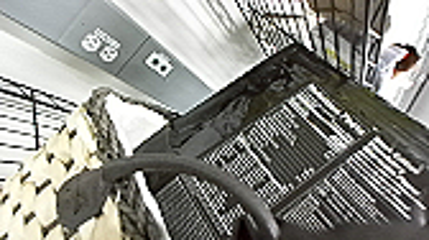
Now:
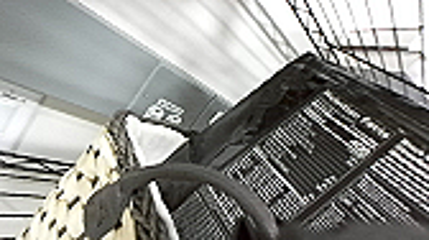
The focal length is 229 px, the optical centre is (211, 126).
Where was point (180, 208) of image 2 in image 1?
[159, 192]
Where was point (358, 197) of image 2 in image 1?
[333, 189]
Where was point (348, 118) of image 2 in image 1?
[329, 113]
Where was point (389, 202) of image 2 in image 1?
[359, 194]
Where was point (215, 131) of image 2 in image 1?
[198, 116]
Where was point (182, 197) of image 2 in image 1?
[162, 182]
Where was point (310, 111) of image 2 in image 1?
[294, 103]
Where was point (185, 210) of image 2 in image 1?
[165, 195]
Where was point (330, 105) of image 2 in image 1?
[313, 99]
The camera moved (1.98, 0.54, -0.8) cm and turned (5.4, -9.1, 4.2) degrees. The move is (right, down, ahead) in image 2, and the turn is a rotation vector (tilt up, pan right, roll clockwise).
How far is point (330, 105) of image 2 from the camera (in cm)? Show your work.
Same point in image 1: (313, 99)
Lens distortion: small
Without the rotation = (313, 99) rotated by (-5.4, 9.1, -4.2) degrees = (357, 110)
Disparity in x = 357 - 330 = 27 px
Pixels from centre = 357 - 211 = 146 px
Depth = (focal length * move right - pixels from centre * move ahead) / disparity = (229 * 1.98 - 146 * (-0.8)) / 27 = (453.42 - (-116.8)) / 27 = 570.22 / 27 = 21.1 cm
